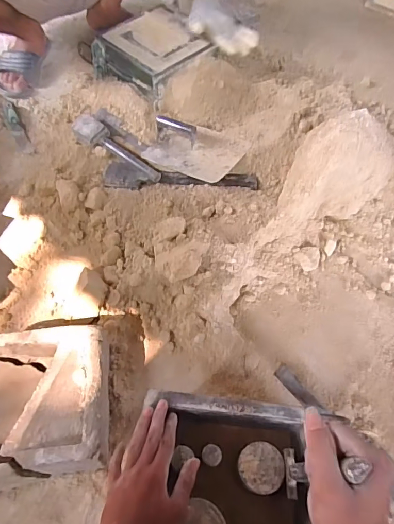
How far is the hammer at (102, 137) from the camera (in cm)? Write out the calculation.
Edge pixels: (76, 119), (156, 182)
Real size across the view: about 23.7 cm
Size in the image = sqrt((156 - 76)^2 + (182 - 119)^2) = 102 px
Focal length: about 400 px
Distance = focal length * real size / size in the image = 400 * 23.7 / 102 = 92.9 cm
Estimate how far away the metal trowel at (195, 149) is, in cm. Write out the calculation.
Edge pixels: (156, 119), (249, 144)
Real size across the view: about 21.6 cm
Size in the image = sqrt((249 - 156)^2 + (144 - 119)^2) = 96 px
Distance = focal length * real size / size in the image = 400 * 21.6 / 96 = 90.0 cm
